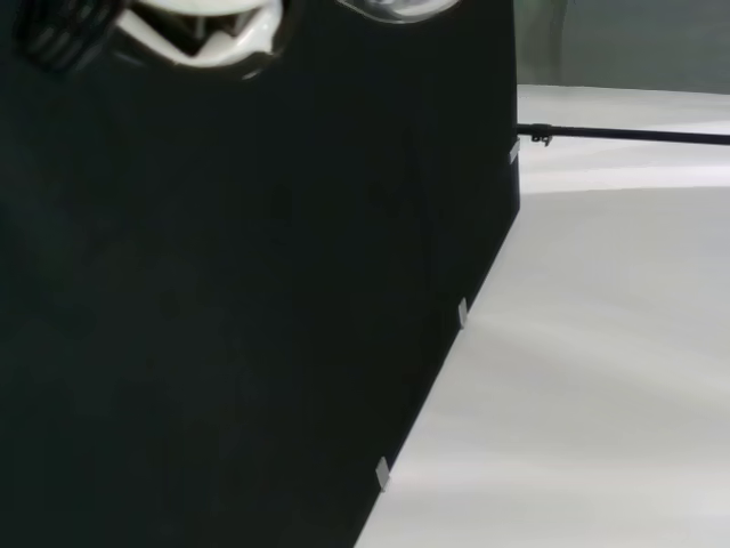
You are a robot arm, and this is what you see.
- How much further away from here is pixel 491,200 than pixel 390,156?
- 303 millimeters
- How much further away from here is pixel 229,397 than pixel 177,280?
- 70 millimeters
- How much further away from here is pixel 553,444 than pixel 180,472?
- 319 millimeters
